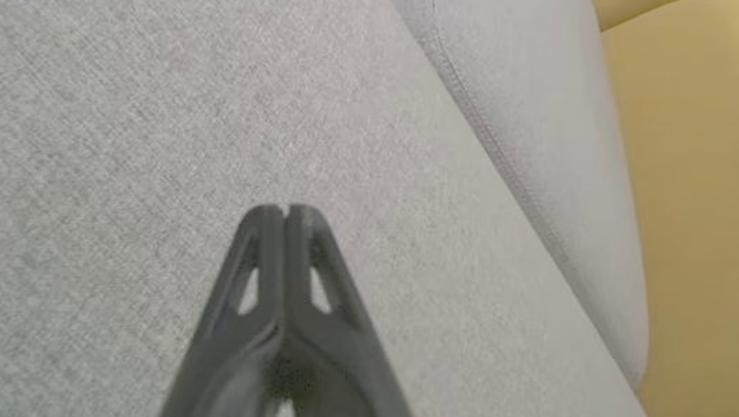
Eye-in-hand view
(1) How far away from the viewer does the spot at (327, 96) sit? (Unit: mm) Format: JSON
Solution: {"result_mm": 281}
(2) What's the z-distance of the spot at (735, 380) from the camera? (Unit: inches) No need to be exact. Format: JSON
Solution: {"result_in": 34}
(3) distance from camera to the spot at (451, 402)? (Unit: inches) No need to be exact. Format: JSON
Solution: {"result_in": 11}
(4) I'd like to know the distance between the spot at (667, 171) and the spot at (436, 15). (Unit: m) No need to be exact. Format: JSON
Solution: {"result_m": 0.72}
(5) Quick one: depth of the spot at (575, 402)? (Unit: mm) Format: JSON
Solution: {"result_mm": 406}
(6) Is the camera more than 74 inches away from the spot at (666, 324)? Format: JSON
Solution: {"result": false}
